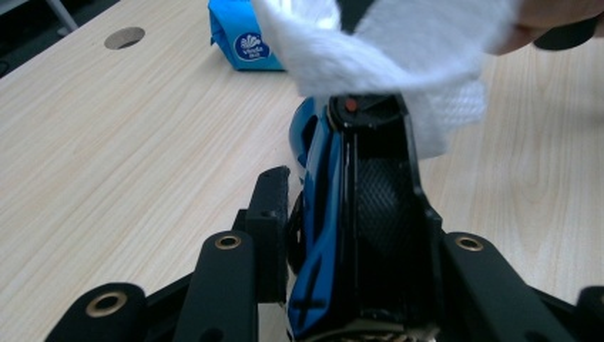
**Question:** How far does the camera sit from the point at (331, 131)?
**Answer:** 8 centimetres

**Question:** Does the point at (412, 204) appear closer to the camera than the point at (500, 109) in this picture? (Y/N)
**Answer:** Y

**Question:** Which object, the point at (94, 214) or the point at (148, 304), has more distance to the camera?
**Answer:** The point at (94, 214)

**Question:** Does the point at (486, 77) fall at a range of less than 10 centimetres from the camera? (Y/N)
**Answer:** N

